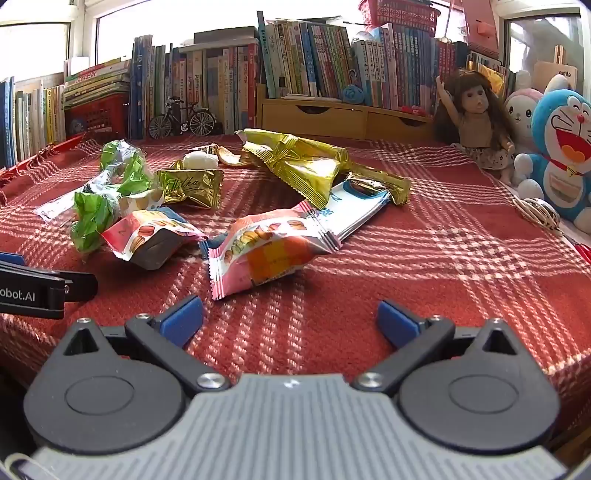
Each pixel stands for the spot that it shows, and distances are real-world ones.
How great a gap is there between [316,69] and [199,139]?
0.34 m

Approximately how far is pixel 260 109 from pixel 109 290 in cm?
55.9

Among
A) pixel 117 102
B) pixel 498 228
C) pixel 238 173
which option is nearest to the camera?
pixel 498 228

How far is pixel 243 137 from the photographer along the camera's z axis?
0.835 feet

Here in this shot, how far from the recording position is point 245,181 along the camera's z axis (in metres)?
0.32

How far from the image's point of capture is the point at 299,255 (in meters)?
0.17

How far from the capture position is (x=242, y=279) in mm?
162

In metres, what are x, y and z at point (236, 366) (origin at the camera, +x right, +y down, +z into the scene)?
(-0.026, 0.062, 0.117)

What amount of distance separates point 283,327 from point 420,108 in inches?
26.20

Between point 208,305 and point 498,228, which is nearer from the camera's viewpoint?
point 208,305

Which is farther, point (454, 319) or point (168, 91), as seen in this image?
point (168, 91)

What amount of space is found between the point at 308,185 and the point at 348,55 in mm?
529

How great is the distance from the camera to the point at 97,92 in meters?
0.53

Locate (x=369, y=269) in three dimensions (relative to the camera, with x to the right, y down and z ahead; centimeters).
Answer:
(5.4, 2.4, 18.6)

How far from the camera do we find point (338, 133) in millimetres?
601

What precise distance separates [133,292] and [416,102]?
2.335 feet

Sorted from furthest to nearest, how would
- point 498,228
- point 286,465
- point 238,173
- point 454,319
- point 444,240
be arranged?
point 238,173 > point 498,228 > point 444,240 > point 454,319 > point 286,465

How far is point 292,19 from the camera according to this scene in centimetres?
54.9

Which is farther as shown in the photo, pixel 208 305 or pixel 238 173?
pixel 238 173

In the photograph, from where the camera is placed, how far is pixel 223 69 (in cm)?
58.6

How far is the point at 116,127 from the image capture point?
58.9 centimetres

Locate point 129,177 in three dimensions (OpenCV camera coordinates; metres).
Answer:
(-0.158, -0.056, 0.229)

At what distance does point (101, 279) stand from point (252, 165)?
0.26 metres
